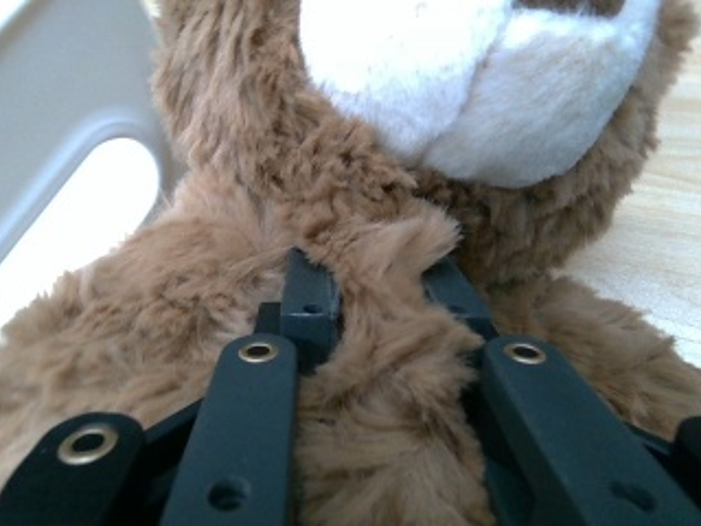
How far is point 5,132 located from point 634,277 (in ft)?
0.691

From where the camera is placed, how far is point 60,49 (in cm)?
10.8

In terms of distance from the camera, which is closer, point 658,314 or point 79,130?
point 79,130

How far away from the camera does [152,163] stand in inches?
5.58

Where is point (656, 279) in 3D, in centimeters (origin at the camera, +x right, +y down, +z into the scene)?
(11.8, 0.6, 18.9)

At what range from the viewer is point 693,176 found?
0.207 meters

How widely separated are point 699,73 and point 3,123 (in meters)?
0.282

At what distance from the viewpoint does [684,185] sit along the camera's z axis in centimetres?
20.6

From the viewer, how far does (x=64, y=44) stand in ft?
0.357

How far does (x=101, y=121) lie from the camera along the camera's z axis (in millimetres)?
124

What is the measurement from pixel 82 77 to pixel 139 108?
0.066 feet

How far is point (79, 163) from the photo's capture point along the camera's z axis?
0.121 meters

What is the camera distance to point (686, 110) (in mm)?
224

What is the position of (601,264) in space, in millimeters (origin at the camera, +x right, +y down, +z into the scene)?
(101, 0, 196)

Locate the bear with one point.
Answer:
[301,165]

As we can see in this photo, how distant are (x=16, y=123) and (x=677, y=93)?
0.871ft
